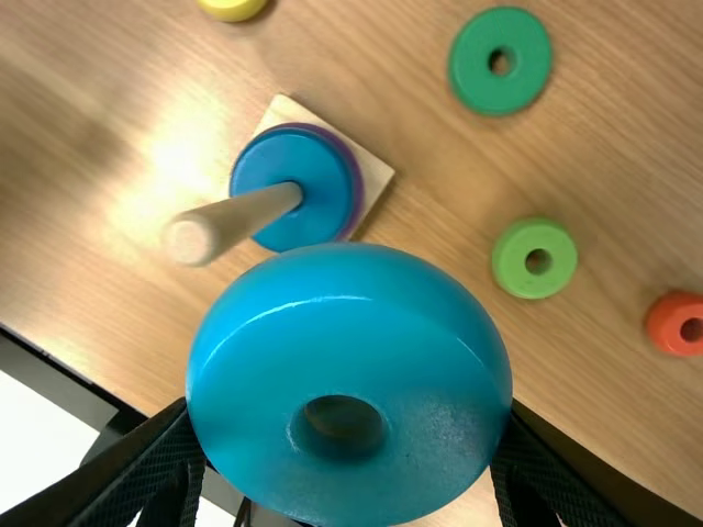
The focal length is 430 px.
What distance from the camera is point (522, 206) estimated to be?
27.8 cm

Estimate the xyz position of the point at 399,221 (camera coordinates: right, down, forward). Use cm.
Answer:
(3.7, -2.9, 28.5)

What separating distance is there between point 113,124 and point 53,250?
0.10 meters

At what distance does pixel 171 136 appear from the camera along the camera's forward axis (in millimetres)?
278

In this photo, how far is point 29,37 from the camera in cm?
26.7

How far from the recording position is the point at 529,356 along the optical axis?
304mm

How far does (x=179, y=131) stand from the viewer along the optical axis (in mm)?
277

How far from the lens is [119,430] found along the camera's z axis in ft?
1.11

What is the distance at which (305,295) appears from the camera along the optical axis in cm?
6.8

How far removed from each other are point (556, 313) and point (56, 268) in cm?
35.7

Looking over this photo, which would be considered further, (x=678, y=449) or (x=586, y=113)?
(x=678, y=449)

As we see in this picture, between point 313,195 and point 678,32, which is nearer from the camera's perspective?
point 313,195

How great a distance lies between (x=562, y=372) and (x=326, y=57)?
0.886ft

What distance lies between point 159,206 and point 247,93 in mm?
97

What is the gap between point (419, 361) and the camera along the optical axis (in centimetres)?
7.1

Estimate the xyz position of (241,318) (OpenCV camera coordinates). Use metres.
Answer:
(-0.017, 0.009, 0.071)

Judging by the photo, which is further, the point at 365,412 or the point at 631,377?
the point at 631,377
